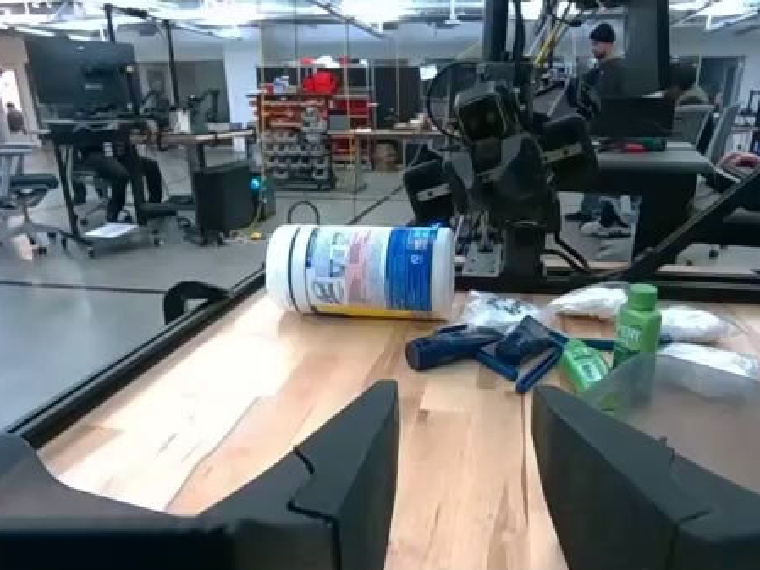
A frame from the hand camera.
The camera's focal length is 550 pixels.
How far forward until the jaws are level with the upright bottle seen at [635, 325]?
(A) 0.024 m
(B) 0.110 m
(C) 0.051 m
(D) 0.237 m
(D)
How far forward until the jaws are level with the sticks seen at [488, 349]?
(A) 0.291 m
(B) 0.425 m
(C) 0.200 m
(A)
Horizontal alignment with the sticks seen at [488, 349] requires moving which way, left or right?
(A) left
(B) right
(B)
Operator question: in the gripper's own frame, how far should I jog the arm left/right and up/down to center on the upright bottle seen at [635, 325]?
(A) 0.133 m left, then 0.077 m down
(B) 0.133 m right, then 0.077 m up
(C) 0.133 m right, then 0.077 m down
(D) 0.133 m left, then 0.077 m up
(C)
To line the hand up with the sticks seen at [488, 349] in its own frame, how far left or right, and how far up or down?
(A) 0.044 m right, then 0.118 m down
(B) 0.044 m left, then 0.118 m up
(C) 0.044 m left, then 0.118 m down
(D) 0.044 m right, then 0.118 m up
(A)
